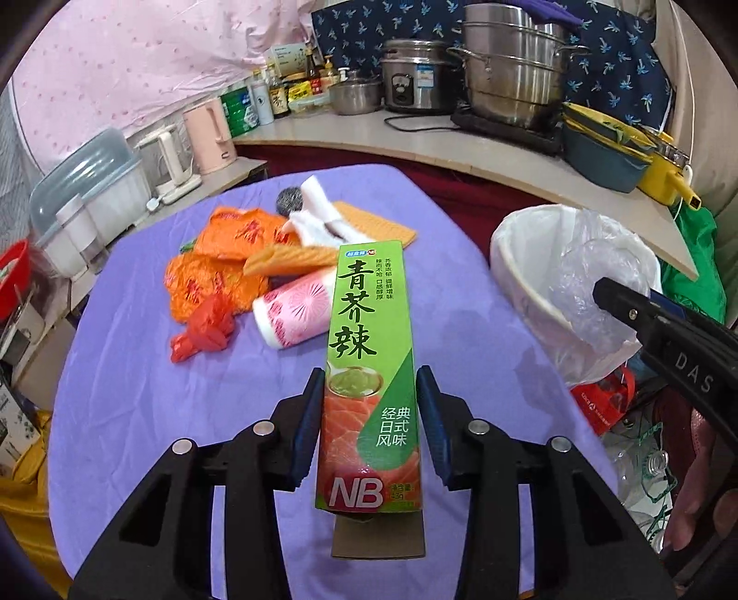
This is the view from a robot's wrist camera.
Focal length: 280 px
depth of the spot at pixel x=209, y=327 241 mm
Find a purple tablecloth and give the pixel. x=139, y=416
